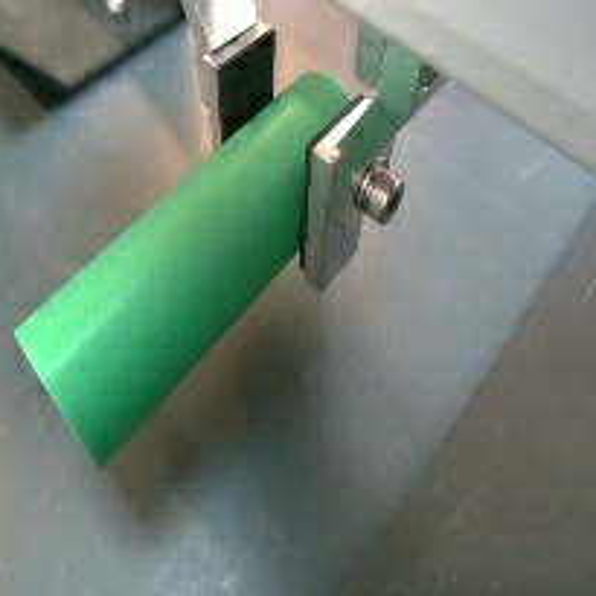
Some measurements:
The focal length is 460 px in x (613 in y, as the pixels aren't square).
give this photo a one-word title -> grip
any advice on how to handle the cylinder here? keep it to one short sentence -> keep a firm, even grip on both sides so the smooth, round surface doesn't slip or roll.
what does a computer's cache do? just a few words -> stores frequently used data for quick access
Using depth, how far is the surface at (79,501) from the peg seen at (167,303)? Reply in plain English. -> The surface at (79,501) and the peg seen at (167,303) sit about 6.0 cm from each other.
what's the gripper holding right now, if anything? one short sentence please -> it's holding a smooth green cylinder between its two jaws.
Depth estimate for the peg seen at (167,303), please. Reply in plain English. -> From the viewpoint of this photo, the peg seen at (167,303) is 11.5 cm away.
